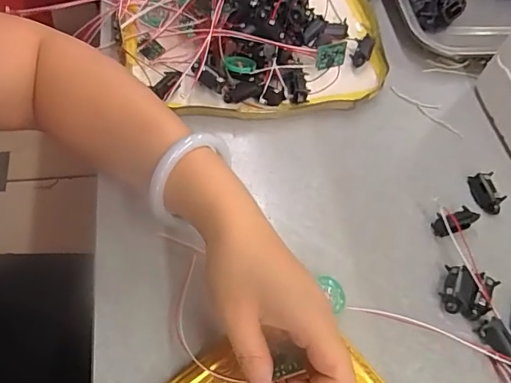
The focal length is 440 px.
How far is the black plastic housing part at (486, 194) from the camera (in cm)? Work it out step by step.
Edges: (475, 174), (498, 214)
True size ≈ 3.8 cm
Apparent size = √((498 − 475)² + (214 − 174)²) = 46 px
Distance = focal length × true size ÷ apparent size = 440 × 3.8 ÷ 46 = 36.3 cm
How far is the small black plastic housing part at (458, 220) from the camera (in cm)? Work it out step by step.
Edges: (431, 229), (479, 214)
True size ≈ 4.0 cm
Apparent size = √((479 − 431)² + (229 − 214)²) = 50 px
Distance = focal length × true size ÷ apparent size = 440 × 4.0 ÷ 50 = 35.2 cm
